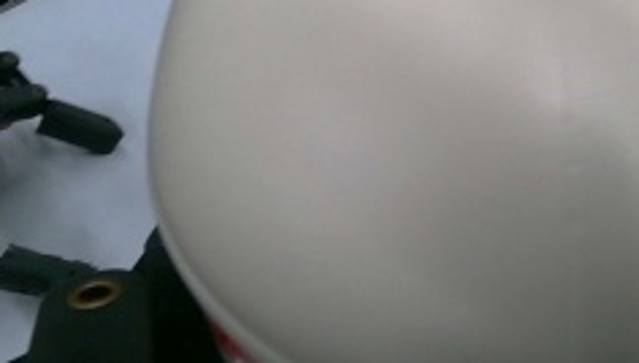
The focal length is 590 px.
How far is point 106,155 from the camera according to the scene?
34.6 centimetres

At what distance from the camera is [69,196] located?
336mm

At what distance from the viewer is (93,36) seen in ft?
1.328

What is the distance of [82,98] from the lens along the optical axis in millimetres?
374

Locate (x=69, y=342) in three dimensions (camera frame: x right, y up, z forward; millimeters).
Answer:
(-27, -17, 68)

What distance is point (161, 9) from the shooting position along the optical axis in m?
0.413

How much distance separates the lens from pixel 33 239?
32.3cm

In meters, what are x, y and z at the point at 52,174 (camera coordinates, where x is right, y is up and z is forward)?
(-0.148, 0.004, 0.345)

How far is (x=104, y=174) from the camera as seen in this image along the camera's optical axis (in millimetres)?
340

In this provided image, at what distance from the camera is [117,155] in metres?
0.345

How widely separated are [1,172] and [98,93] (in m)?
0.070

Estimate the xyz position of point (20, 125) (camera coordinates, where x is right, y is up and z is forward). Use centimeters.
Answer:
(-17.8, 3.4, 36.8)

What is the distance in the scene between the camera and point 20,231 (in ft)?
1.072
